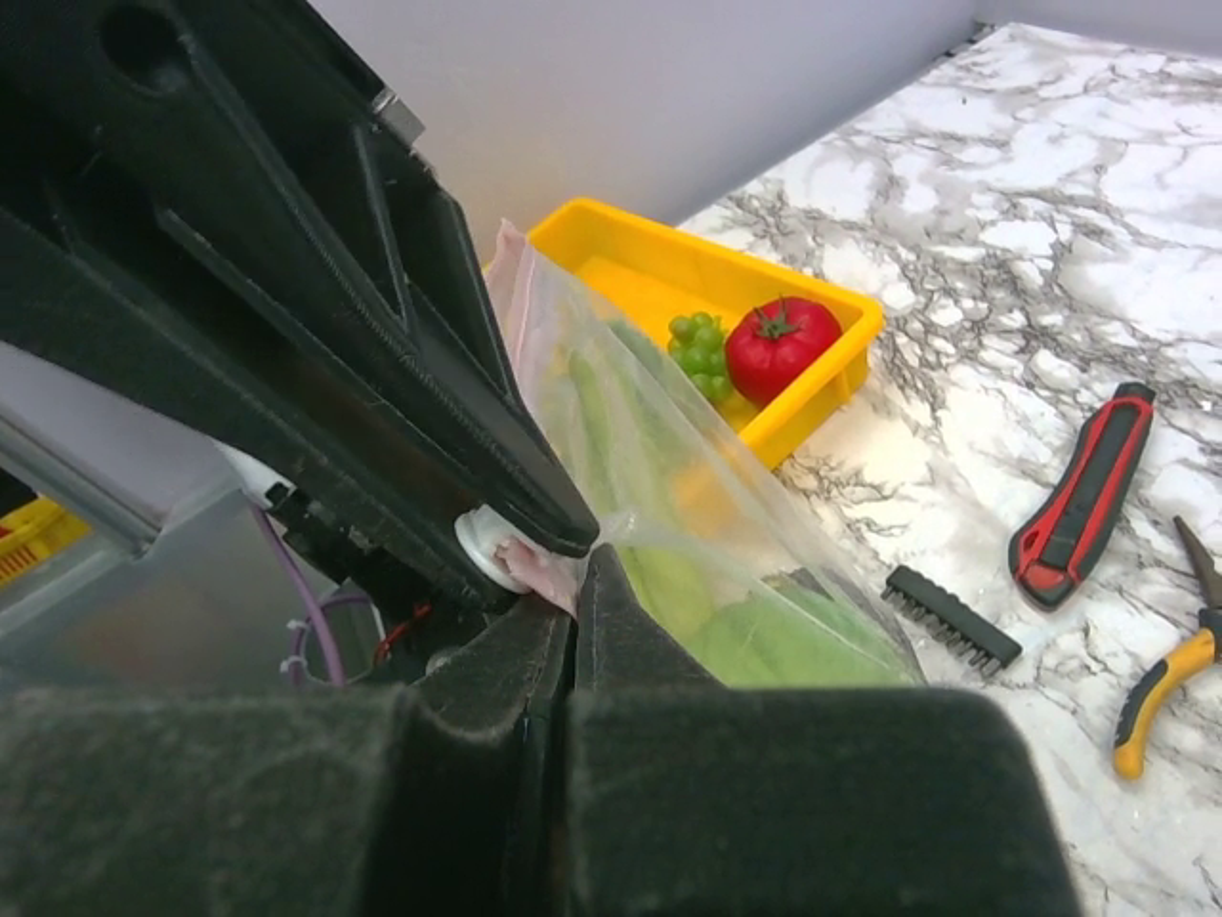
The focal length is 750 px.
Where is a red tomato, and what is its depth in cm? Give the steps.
Position in the image: (787, 333)
Edges: (733, 381), (818, 304)
Apparent size = √((818 - 733)² + (381 - 304)²) = 115 px
Actual size ≈ 7.7 cm
Depth = focal length × actual size / apparent size = 750 × 7.7 / 115 = 50.2 cm
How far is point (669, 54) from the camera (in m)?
0.71
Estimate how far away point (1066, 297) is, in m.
0.52
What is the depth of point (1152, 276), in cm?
50.7
